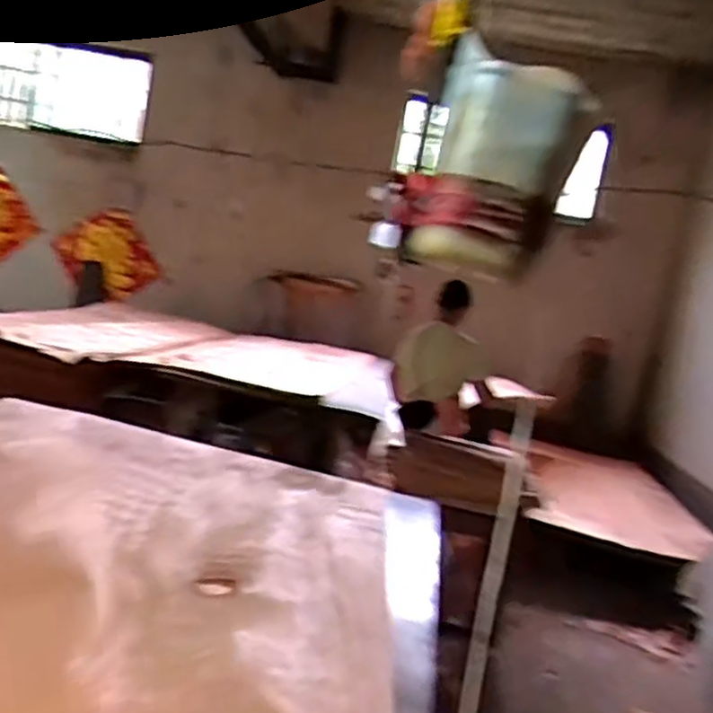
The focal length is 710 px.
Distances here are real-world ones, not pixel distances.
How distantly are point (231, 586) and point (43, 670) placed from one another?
0.41 meters

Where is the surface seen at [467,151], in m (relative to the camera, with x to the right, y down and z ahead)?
(0.076, -0.140, 0.482)

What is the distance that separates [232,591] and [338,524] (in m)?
0.50

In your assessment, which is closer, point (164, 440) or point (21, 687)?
point (21, 687)

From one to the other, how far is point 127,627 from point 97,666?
11.5cm

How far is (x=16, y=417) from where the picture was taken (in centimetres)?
215.8

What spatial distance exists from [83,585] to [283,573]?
0.40 m

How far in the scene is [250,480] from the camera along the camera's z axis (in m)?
2.00

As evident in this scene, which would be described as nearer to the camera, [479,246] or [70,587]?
[479,246]

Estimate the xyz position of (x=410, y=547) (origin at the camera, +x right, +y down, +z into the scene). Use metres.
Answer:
(0.140, 0.491, 1.819)

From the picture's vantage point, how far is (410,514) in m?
2.05

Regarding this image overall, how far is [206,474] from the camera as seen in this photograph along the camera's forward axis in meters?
2.00

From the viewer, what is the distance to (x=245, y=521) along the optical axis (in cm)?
172.3

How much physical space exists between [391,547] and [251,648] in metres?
0.58

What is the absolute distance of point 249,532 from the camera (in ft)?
5.36

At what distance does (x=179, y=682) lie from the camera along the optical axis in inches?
41.62

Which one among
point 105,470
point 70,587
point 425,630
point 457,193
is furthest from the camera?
point 105,470

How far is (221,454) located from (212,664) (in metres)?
1.07

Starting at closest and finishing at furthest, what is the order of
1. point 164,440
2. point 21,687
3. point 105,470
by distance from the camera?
point 21,687 < point 105,470 < point 164,440

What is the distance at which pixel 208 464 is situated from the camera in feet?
6.78

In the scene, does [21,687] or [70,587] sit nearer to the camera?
[21,687]

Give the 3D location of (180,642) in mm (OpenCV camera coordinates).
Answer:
(-289, 471, 1164)

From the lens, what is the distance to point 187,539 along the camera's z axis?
5.120 ft
